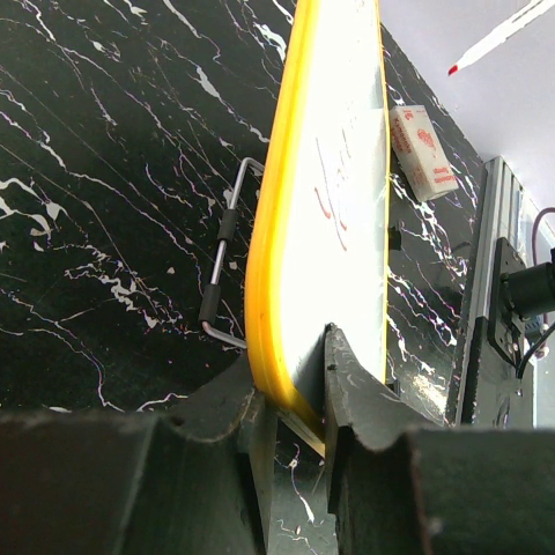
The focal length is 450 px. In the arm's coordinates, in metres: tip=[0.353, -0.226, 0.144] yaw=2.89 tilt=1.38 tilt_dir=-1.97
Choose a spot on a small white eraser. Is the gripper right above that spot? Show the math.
Small white eraser: at (417, 147)
Going straight down, the gripper lands at: (137, 402)
Error right in the picture ≈ 0.266 m
Error up in the picture ≈ 0.327 m
Picture right, in the arm's axes = (cos(yaw), sin(yaw)) = (cos(2.89), sin(2.89)) = (-0.969, 0.249)
Picture up, in the arm's axes = (-sin(yaw), cos(yaw)) = (-0.249, -0.969)
Move = error right × picture right + error up × picture up = 0.266 × (-0.969, 0.249) + 0.327 × (-0.249, -0.969) = (-0.339, -0.251) m
Goal = tip + move = (0.353, -0.226) + (-0.339, -0.251) = (0.014, -0.477) m
Distance to move = √((-0.339)² + (-0.251)²) = 0.422 m
Lined up (within 0.02 m)? 0.422 ≥ 0.02, so no
